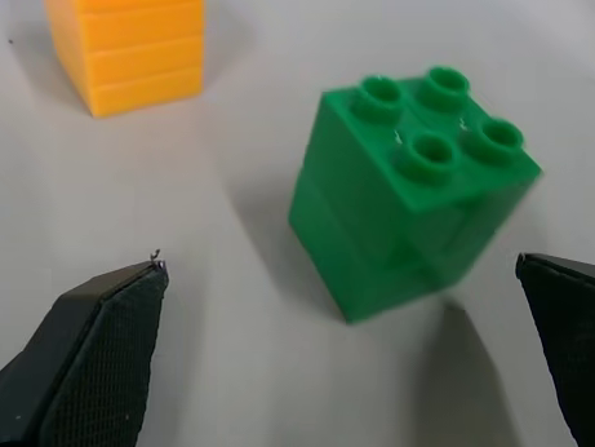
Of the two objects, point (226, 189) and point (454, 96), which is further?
point (226, 189)

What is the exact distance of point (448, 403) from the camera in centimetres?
9.9

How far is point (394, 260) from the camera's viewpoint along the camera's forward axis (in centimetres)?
9.2

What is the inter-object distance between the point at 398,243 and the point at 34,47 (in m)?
0.13

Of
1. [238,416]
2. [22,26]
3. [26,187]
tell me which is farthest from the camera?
[22,26]

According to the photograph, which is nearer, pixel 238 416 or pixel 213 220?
pixel 238 416

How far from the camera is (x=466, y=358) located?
107 mm

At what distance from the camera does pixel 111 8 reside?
0.386 feet

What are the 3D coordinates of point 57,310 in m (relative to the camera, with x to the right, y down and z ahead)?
(-0.034, 0.012, 0.071)

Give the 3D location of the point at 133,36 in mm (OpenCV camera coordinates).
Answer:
(-39, -45, 125)

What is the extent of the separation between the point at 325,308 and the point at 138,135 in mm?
69

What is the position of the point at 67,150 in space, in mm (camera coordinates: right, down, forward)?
(-58, -18, 130)

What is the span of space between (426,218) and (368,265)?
15 millimetres

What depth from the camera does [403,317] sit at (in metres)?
0.11

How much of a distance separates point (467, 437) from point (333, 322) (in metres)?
0.04

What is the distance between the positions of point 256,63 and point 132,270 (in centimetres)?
10.0

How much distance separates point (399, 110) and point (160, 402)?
0.225 ft

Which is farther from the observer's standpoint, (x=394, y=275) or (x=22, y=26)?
(x=22, y=26)

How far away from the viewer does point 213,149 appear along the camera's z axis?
13.8 centimetres

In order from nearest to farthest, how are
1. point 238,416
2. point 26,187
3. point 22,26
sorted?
point 238,416
point 26,187
point 22,26

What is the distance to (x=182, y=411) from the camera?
90mm

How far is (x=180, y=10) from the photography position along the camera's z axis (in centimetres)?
12.5

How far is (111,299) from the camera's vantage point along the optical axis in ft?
0.24
